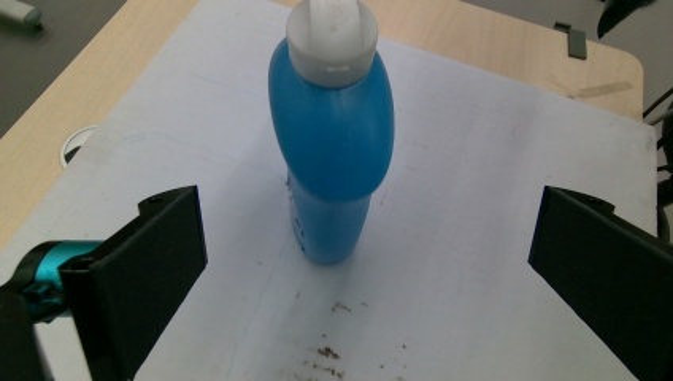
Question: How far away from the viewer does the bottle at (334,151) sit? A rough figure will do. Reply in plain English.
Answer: From the viewpoint of this photo, the bottle at (334,151) is 13 cm away.

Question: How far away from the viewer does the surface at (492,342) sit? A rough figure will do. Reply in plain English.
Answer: From the viewpoint of this photo, the surface at (492,342) is 26 cm away.

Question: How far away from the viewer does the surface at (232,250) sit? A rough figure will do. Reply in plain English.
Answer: From the viewpoint of this photo, the surface at (232,250) is 28 cm away.

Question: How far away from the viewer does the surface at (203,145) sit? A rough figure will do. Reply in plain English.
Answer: From the viewpoint of this photo, the surface at (203,145) is 31 cm away.

